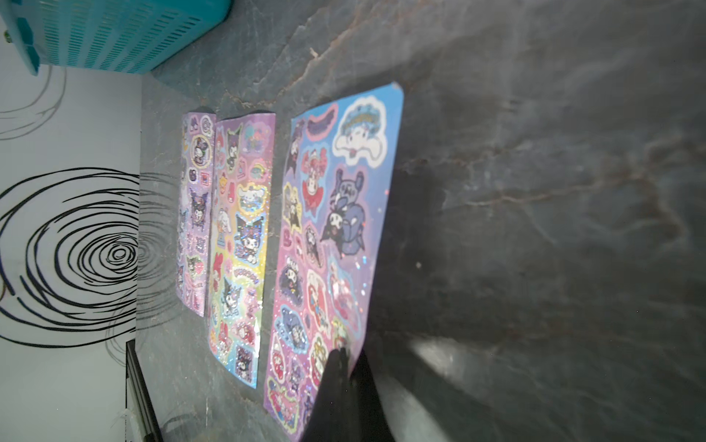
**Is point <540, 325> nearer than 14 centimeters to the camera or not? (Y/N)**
Y.

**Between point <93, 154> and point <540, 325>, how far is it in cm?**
Around 60.5 centimeters.

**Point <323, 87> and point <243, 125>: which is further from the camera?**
Point <243, 125> is further away.

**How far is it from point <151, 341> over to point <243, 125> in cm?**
Best guess: 38.8 centimeters.

